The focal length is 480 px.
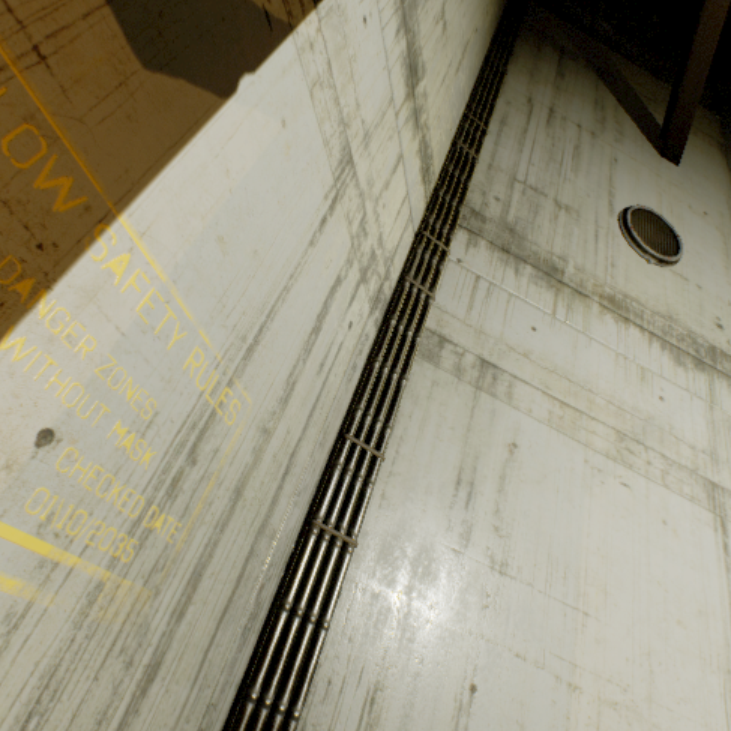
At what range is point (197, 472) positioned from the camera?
187 cm

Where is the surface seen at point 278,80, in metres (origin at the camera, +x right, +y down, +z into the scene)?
(-0.38, -1.22, 1.94)

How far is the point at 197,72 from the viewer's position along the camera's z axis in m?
1.51

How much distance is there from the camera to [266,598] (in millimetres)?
2583

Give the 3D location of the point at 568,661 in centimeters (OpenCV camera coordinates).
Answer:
(124, 181, 321)

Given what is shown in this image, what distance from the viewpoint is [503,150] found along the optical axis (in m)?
5.29

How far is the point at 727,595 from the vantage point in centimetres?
391

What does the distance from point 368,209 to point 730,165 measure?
7.11 m

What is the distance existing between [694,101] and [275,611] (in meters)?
7.26

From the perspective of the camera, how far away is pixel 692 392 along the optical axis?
476 centimetres

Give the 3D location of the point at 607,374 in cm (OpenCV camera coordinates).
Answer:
(213, 6, 442)

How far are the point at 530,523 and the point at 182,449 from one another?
8.63ft

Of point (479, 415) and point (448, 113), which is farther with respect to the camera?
point (448, 113)

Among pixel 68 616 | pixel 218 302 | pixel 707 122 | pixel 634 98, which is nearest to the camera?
pixel 68 616

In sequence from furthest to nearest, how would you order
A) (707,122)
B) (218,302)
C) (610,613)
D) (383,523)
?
(707,122) → (610,613) → (383,523) → (218,302)

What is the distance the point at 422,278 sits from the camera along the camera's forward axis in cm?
399

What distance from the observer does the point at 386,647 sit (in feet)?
9.27

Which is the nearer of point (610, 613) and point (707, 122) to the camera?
point (610, 613)

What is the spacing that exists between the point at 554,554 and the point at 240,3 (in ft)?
11.9

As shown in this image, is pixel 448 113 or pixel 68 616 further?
pixel 448 113

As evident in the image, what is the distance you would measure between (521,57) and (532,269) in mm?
3774

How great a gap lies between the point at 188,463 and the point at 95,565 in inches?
17.4

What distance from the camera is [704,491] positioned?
4274mm
